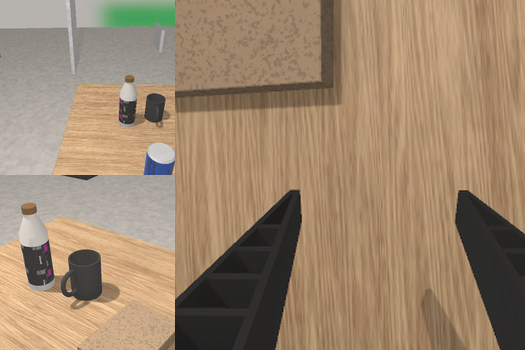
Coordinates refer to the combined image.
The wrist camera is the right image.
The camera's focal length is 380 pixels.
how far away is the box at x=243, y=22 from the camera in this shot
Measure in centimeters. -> 28.2 cm
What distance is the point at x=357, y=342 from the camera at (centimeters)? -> 29.8 cm
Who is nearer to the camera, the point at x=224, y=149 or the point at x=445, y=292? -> the point at x=445, y=292
